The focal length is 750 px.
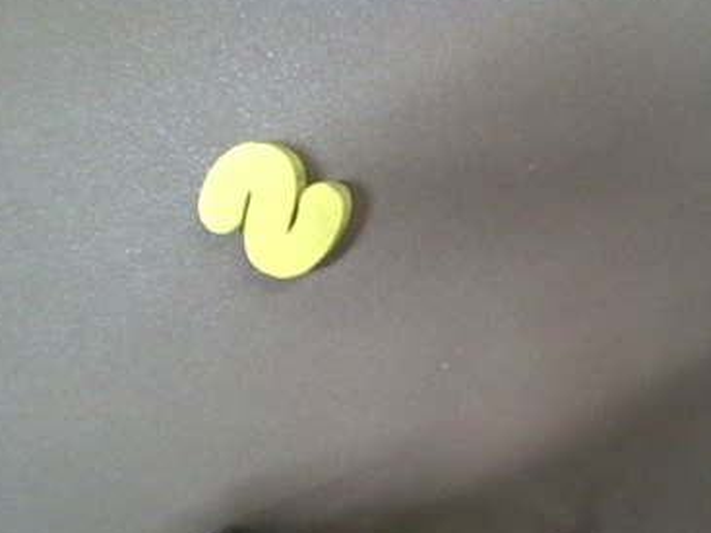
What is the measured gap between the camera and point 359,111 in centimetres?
13.7

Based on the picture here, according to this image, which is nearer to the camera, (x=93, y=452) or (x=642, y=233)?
(x=642, y=233)

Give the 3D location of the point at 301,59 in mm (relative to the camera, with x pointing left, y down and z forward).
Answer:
(9, -37, 138)

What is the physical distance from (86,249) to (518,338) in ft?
0.274

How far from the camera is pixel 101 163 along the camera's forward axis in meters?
0.147

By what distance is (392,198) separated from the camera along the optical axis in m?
0.138

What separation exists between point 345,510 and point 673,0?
113 millimetres

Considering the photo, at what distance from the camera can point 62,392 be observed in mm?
155

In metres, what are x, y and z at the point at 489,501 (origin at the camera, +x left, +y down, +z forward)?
(-0.026, 0.046, 0.143)

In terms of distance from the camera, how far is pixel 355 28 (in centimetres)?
13.5

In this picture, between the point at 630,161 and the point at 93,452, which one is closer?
the point at 630,161

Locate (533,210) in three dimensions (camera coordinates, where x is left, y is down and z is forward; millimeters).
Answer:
(-33, -10, 134)

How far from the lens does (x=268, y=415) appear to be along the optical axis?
0.149 meters

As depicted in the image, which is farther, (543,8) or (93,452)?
(93,452)

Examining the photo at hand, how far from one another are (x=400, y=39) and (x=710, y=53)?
0.054 meters

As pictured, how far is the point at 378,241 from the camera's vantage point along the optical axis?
14.0 cm

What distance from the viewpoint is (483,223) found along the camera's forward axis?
0.447 feet

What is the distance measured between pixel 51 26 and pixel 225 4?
0.106 ft

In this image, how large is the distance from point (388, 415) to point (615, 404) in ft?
0.142

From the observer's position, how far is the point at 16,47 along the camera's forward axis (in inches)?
5.78

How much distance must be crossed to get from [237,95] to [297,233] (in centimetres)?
2.8
